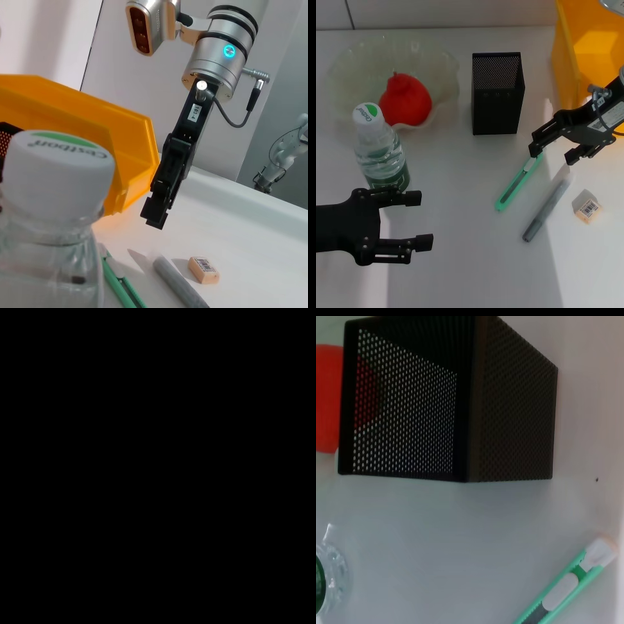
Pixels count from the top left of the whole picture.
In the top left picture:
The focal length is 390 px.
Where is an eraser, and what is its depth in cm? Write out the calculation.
Position in the image: (203, 270)
Opposite edges: (191, 257), (214, 283)
Apparent span = √((214 - 191)² + (283 - 257)²) = 35 px
Real span ≈ 3.6 cm
Distance from the camera = focal length × real span / apparent span = 390 × 3.6 / 35 = 40.1 cm
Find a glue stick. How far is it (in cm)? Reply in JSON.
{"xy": [179, 289], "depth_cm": 37.5}
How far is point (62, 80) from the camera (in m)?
0.80
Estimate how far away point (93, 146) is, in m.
0.13
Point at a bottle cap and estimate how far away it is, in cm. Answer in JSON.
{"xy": [58, 167], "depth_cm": 10.9}
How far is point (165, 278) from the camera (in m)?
0.39
